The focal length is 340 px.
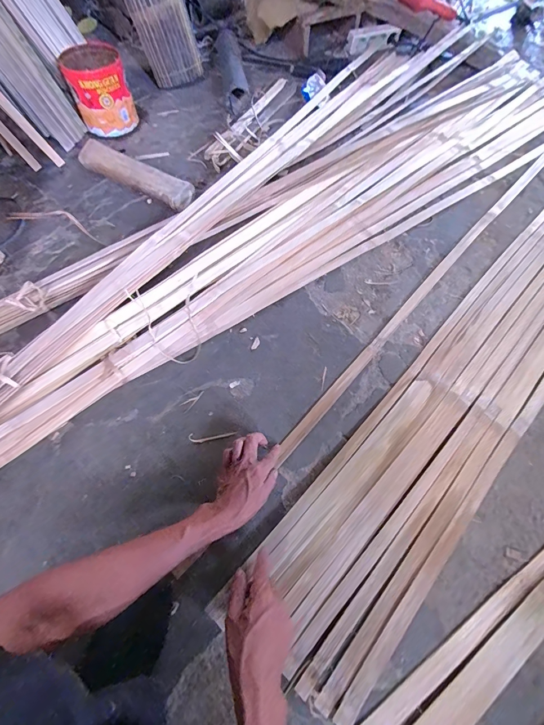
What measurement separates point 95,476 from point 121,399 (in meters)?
0.135

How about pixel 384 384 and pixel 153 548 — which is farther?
pixel 384 384

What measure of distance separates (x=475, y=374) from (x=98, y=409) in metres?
0.714

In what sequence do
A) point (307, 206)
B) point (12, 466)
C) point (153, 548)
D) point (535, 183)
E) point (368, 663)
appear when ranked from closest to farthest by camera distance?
point (153, 548) → point (368, 663) → point (12, 466) → point (307, 206) → point (535, 183)

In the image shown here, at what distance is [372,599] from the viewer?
0.493 m

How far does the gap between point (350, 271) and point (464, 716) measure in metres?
0.751

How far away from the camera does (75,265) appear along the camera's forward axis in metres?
0.709

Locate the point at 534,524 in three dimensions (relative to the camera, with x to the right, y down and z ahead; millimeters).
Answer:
(422, 262, 544)

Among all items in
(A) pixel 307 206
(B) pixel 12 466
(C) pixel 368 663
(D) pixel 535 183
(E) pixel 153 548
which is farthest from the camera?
(D) pixel 535 183

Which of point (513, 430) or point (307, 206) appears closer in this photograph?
point (513, 430)

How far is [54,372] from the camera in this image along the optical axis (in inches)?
24.52

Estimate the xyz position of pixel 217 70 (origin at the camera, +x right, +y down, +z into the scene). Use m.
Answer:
(-0.176, -0.935, 1.081)

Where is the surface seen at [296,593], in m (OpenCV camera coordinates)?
(0.036, 0.338, 0.495)

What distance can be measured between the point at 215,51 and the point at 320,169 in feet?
2.284

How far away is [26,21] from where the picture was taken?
0.848 meters

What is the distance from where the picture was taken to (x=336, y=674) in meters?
0.457

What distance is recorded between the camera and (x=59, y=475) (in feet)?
1.869

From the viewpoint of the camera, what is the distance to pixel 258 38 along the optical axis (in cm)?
113.7

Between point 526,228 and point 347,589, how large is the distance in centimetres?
91.1

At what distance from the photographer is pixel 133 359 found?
0.627 metres

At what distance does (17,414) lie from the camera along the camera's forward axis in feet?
1.890

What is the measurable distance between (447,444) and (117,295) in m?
0.676

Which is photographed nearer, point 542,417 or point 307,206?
point 542,417
